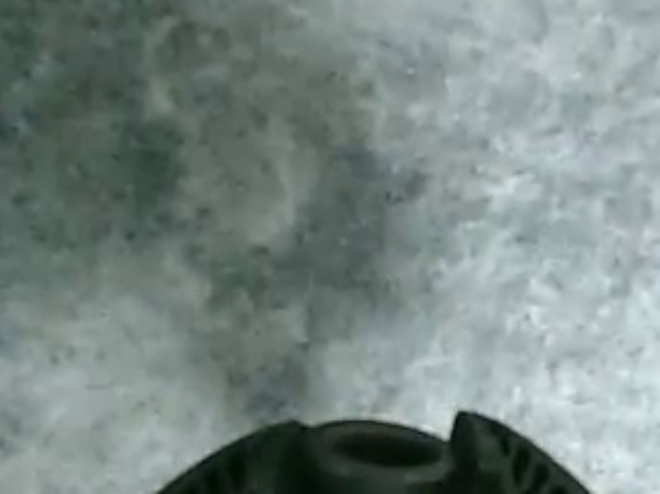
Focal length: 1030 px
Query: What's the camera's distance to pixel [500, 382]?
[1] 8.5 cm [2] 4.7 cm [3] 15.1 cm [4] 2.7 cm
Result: [3]
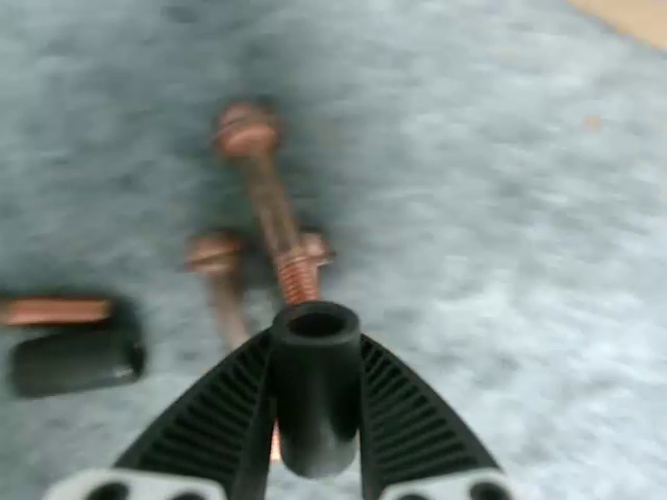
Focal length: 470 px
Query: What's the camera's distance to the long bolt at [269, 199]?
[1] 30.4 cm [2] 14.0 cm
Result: [2]
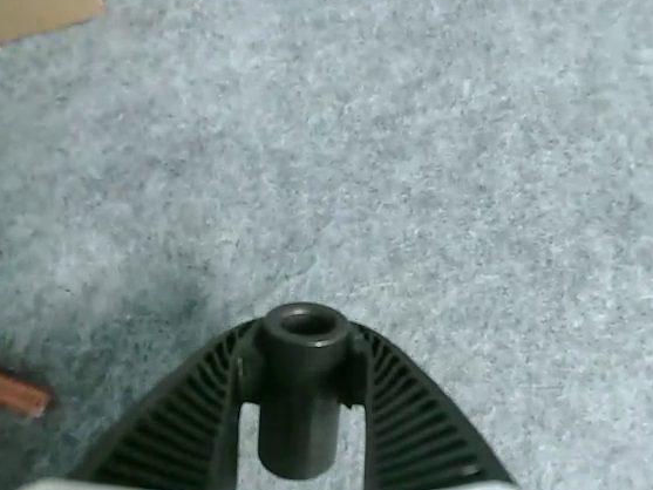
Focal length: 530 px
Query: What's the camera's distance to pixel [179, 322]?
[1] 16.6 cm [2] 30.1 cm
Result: [1]
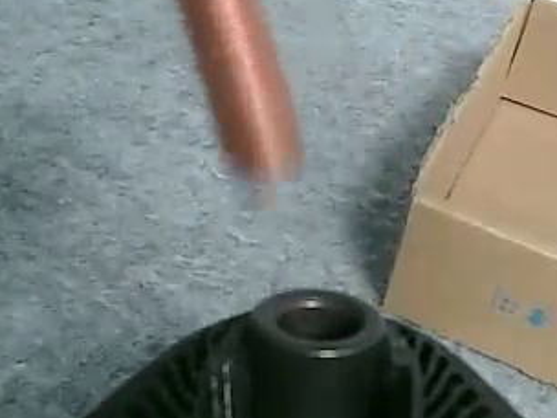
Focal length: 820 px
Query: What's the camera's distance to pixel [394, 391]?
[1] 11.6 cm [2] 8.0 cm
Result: [1]
